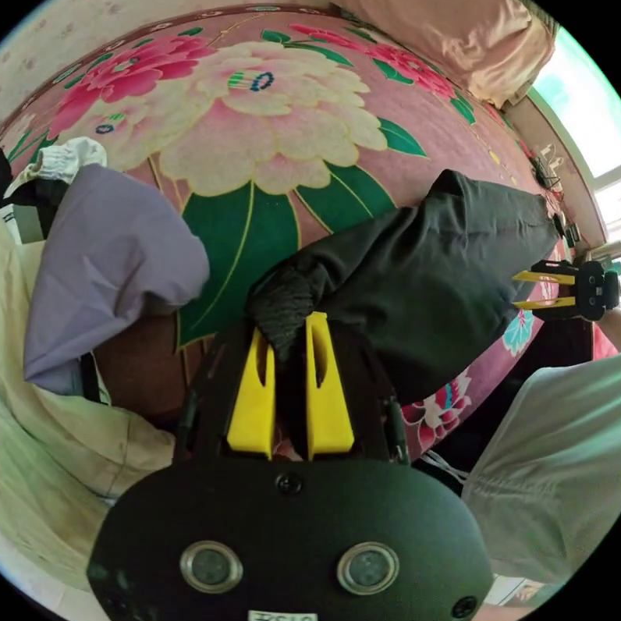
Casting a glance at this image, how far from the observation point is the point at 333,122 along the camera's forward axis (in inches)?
10.22

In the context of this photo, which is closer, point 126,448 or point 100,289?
point 100,289

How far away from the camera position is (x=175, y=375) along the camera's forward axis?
17.1 centimetres

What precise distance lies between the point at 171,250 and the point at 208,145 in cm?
19.4

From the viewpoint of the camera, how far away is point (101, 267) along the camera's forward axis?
9.2 cm

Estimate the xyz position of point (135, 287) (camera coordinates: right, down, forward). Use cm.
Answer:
(-10.6, -1.5, 10.7)

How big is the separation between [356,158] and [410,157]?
106 millimetres

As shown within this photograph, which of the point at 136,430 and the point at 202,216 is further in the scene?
the point at 202,216

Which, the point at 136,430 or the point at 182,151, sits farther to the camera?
the point at 182,151

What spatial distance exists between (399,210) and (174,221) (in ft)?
0.796

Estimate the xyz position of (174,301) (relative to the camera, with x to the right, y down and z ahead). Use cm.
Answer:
(-9.0, -0.6, 12.9)

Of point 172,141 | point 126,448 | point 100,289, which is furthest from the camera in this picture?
point 172,141

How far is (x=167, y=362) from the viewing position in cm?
17.1

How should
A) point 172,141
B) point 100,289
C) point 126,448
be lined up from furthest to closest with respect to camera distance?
point 172,141
point 126,448
point 100,289

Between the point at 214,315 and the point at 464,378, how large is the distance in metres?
0.314

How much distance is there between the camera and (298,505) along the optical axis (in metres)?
0.040

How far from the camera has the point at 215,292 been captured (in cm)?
19.0

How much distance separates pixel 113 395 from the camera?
0.495ft

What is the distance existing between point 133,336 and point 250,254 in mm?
140

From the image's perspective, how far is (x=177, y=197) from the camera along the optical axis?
0.640 feet

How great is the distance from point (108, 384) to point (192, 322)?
4.50 inches

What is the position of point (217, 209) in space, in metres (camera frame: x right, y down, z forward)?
(-0.095, -0.106, 0.203)

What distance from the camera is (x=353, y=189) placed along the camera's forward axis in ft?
0.789
